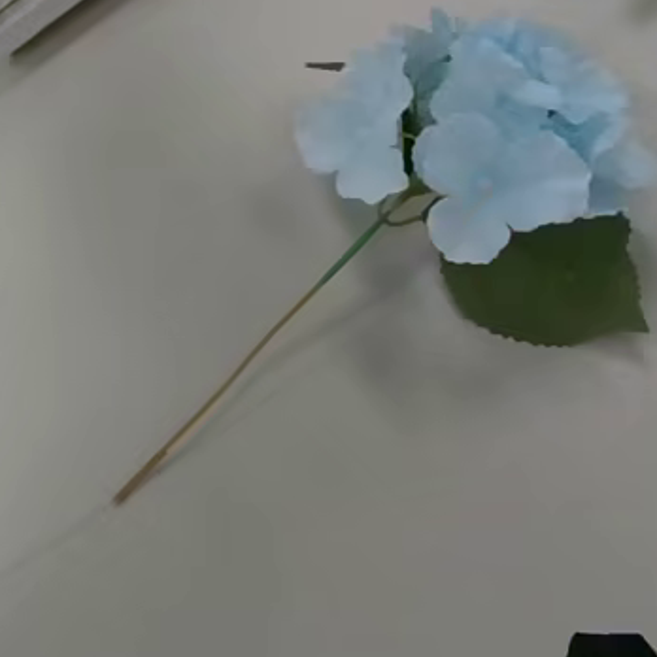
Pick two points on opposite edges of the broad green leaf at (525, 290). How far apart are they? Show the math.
Real size ≈ 8.0 cm
Opposite edges: (455, 303), (635, 272)
Size in the image = √((635 − 455)² + (303 − 272)²) = 183 px
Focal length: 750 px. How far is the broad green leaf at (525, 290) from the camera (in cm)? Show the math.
Distance = focal length × real size ÷ size in the image = 750 × 8.0 ÷ 183 = 32.8 cm
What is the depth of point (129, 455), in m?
0.402
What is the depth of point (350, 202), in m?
0.424
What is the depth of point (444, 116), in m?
0.292
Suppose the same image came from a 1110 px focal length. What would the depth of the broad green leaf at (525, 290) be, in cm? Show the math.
Distance = focal length × real size ÷ size in the image = 1110 × 8.0 ÷ 183 = 48.5 cm
